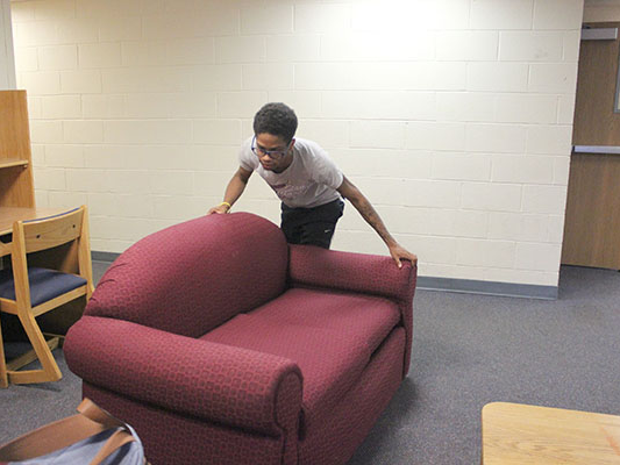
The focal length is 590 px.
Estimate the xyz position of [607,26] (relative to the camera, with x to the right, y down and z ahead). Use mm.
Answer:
(2229, -1546, 4471)

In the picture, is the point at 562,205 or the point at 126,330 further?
the point at 562,205

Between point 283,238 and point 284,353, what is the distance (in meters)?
0.90

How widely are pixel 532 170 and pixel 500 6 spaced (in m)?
1.10

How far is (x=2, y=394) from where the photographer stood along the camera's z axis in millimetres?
2706

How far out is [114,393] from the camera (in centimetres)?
188

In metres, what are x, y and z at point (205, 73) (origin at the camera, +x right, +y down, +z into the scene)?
(-0.80, -1.21, 4.50)

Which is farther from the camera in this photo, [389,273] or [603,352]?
[603,352]

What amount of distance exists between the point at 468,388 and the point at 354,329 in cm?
85

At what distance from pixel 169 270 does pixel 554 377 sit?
2014 mm

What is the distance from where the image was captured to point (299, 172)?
8.82 ft

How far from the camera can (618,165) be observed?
4.68 metres

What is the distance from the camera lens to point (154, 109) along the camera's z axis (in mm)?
4662

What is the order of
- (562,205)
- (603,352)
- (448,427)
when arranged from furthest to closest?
(562,205)
(603,352)
(448,427)

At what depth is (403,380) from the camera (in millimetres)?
2911

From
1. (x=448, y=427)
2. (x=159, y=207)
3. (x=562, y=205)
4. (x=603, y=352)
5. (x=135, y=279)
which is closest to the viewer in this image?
(x=135, y=279)

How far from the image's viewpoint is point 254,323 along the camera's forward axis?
7.82ft

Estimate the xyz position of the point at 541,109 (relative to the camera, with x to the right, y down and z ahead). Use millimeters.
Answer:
(1543, -818, 3974)

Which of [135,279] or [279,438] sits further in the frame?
[135,279]

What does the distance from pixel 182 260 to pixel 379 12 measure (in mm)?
2658

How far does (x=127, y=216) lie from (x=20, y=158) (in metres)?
1.63

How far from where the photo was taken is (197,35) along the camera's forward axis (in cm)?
446

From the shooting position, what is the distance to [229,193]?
2.89 m
